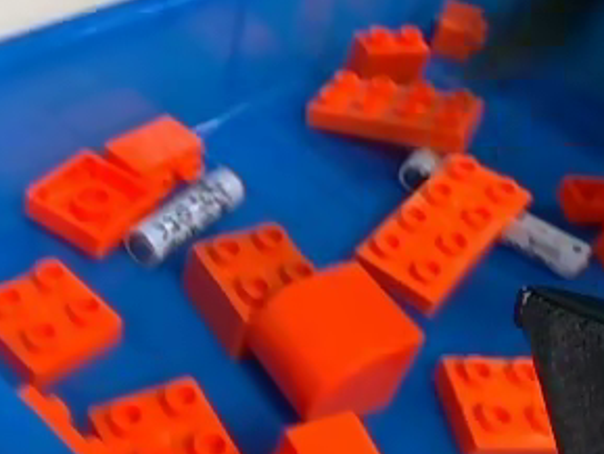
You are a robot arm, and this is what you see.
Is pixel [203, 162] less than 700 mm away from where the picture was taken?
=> Yep.
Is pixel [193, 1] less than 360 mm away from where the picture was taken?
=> Yep.
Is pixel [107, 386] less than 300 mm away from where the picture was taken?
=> Yep.
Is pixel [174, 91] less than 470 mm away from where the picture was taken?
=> Yep.
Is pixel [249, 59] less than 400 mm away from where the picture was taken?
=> Yep.
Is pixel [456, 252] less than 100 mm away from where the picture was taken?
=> Nope.
